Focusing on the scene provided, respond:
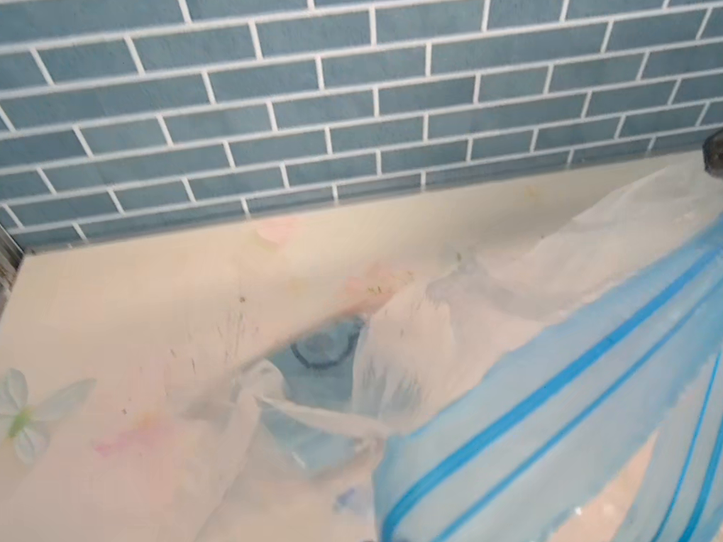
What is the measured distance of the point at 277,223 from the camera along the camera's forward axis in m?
0.603

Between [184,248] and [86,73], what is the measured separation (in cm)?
19.7

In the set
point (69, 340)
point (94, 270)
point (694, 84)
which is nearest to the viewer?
point (69, 340)

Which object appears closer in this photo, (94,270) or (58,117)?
(58,117)

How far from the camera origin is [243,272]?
0.557 metres

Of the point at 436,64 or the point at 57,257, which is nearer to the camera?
the point at 436,64

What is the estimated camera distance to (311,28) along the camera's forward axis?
1.595ft

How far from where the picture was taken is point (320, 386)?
45.6 cm

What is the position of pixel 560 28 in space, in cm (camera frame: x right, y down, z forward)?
(22.6, -25.7, 53.5)

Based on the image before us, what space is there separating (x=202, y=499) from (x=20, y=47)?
407mm

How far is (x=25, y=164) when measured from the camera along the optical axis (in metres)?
0.523

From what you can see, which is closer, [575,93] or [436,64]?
[436,64]

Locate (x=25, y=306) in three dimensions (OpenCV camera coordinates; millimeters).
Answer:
(-368, 37, 545)

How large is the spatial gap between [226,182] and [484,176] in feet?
1.107

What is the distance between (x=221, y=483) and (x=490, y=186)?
451 millimetres

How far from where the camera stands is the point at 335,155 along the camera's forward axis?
596mm

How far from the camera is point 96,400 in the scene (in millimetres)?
464

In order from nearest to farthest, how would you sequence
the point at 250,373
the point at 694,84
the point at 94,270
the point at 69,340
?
the point at 250,373, the point at 69,340, the point at 94,270, the point at 694,84

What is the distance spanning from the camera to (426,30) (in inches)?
20.08

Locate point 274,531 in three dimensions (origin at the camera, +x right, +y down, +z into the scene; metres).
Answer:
(-0.068, 0.193, 0.381)

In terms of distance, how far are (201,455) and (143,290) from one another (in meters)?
0.208

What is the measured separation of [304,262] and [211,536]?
0.903 feet

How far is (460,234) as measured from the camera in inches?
22.55
